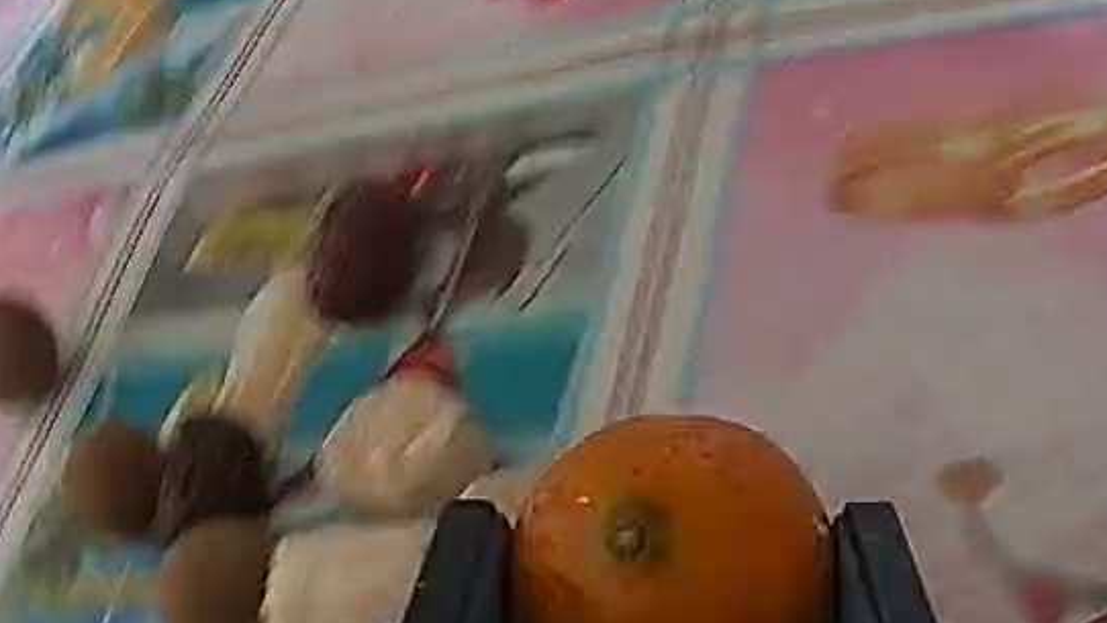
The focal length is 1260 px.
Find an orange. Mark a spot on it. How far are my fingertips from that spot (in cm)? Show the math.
Where the fingertips would meet: pixel (678, 557), depth: about 12.9 cm
Orange: pixel (664, 548), depth: about 10.4 cm
Forward = object depth - fingertip depth = 10.4 - 12.9 = -2.5 cm
Right of the fingertips: about -0.1 cm
Down from the fingertips: about -0.8 cm
Distance = sqrt(forward^2 + right^2 + down^2) = sqrt((-2.5)^2 + (-0.1)^2 + (-0.8)^2) = 2.6 cm
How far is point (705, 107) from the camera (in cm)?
23.0
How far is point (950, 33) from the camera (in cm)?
21.7
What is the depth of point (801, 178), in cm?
20.8
